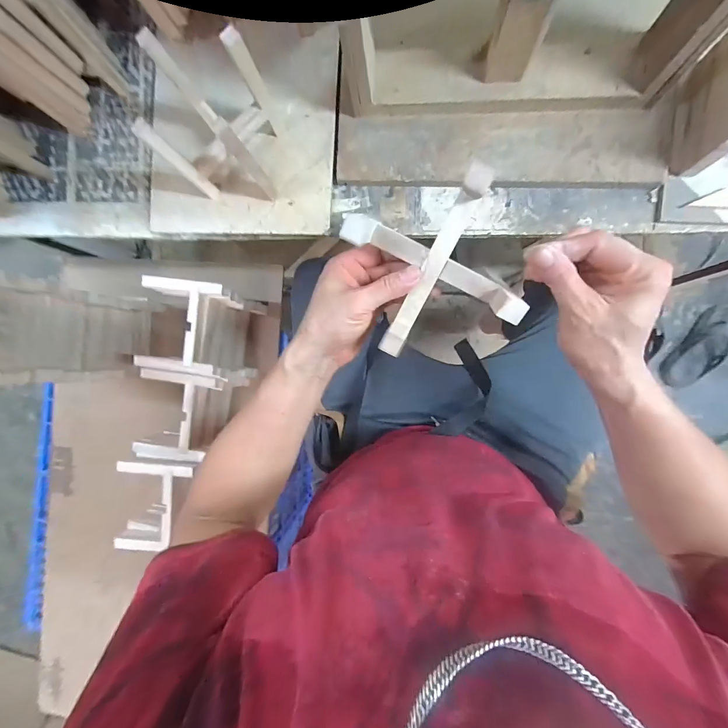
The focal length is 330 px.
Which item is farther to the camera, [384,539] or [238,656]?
[384,539]

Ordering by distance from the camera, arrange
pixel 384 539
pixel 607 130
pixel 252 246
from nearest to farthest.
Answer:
pixel 384 539
pixel 607 130
pixel 252 246

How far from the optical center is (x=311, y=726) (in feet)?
0.454

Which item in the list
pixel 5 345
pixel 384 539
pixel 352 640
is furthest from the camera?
pixel 5 345

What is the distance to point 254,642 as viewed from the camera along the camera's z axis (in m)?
0.180

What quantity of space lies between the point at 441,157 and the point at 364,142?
0.116m

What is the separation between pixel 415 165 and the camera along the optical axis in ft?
1.607

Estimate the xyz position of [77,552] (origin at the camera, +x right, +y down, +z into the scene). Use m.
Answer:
(-0.720, 0.472, 0.839)

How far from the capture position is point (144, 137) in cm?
38.3

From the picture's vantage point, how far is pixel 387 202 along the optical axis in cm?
51.1

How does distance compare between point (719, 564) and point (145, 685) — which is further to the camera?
point (719, 564)

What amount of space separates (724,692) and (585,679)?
77 millimetres

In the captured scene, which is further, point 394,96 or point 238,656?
point 394,96

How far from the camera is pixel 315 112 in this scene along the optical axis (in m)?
0.509

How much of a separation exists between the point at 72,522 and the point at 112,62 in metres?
0.978

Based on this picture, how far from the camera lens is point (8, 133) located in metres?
0.524

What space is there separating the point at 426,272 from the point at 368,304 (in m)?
0.060

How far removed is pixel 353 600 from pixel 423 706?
6.2 cm

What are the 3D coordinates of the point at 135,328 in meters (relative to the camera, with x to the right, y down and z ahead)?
(-0.499, -0.078, 0.730)

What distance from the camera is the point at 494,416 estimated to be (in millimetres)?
518

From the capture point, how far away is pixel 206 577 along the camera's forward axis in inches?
9.77

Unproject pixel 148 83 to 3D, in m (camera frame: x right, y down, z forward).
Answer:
(-0.355, -0.461, 0.550)

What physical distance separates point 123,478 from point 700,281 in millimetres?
1685
